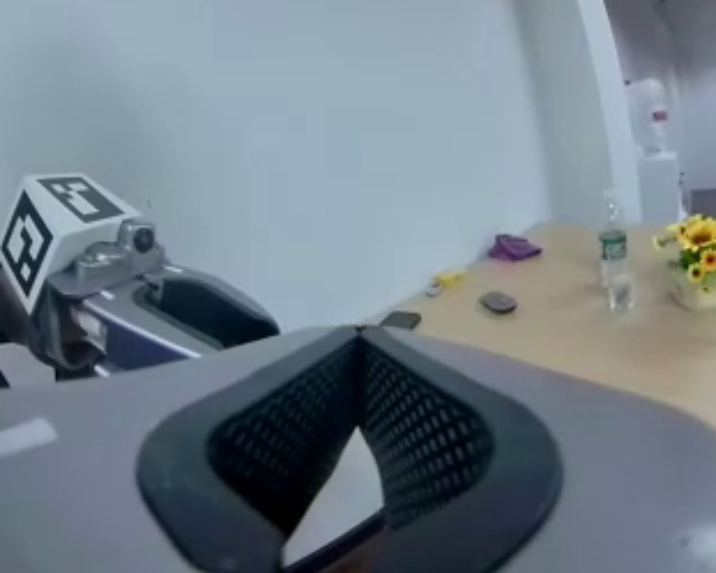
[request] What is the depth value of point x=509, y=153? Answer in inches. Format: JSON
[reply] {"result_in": 46.8}
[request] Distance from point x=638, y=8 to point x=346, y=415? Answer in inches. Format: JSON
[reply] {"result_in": 213.4}
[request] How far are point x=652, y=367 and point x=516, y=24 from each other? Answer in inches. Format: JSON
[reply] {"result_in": 56.3}
